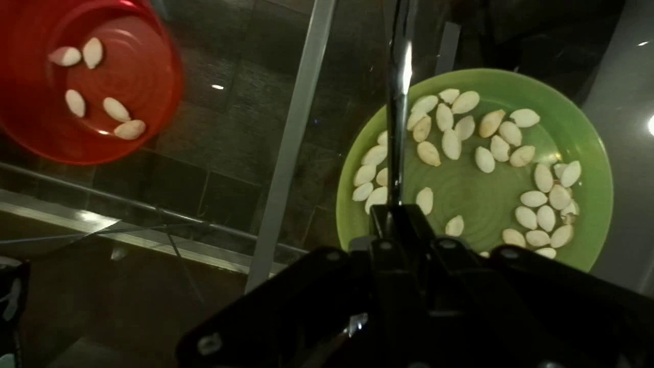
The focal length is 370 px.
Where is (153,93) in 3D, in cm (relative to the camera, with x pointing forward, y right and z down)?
(26.2, -12.3, -6.5)

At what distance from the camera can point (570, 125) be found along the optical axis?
24.9cm

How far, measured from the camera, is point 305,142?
0.296 meters

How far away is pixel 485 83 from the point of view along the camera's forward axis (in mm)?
249

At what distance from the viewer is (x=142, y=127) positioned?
0.265 meters

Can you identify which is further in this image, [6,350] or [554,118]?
[6,350]

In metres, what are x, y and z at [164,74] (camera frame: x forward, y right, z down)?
(0.259, -0.114, -0.078)

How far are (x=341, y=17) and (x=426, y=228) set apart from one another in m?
0.200

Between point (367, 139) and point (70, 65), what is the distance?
211 mm

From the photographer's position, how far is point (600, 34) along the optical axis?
25.9 centimetres

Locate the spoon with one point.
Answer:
(397, 113)

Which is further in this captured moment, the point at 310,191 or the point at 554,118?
the point at 310,191

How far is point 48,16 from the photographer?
0.238m

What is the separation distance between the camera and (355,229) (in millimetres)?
272

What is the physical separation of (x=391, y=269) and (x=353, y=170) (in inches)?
6.14

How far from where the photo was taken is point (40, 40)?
24.5cm
